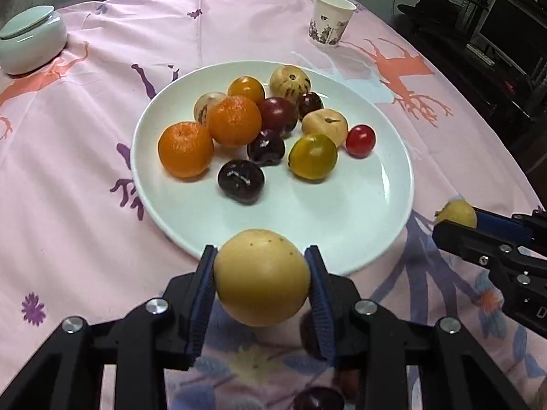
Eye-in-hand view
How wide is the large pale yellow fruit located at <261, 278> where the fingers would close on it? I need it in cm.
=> around 3.4 centimetres
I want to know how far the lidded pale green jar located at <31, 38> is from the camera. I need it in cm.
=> around 30.0 centimetres
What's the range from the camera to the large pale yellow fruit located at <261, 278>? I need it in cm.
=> around 9.2 centimetres
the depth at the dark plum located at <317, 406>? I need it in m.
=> around 0.131 metres
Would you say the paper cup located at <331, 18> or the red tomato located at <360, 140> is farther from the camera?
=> the paper cup
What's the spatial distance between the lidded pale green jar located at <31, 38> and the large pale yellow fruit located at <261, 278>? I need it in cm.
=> around 48.1 centimetres
